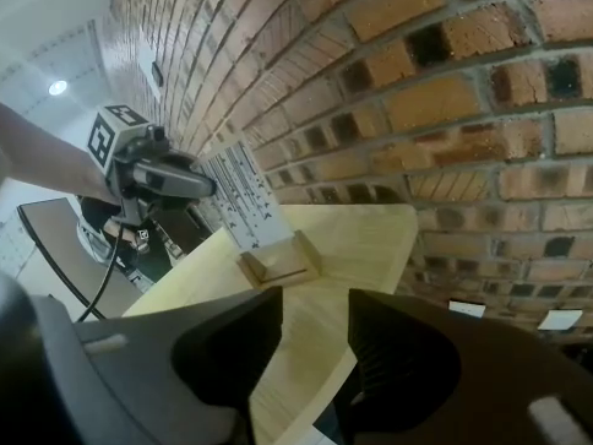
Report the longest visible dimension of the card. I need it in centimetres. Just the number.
13.3

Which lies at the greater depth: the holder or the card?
holder

